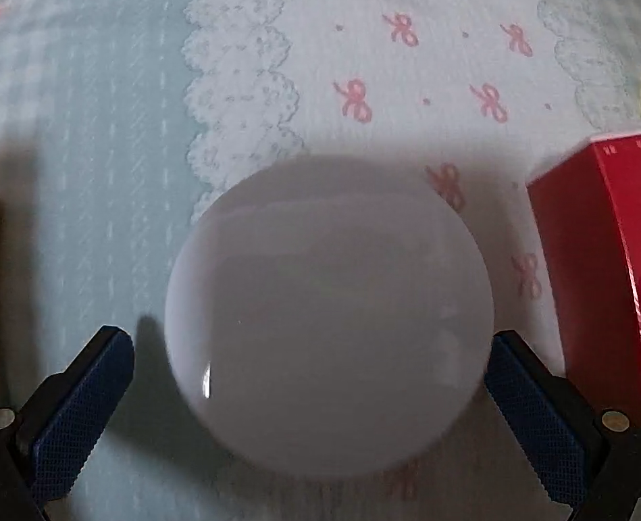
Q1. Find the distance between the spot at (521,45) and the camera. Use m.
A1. 0.123 metres.

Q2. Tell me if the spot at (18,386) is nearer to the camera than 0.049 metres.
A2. No.

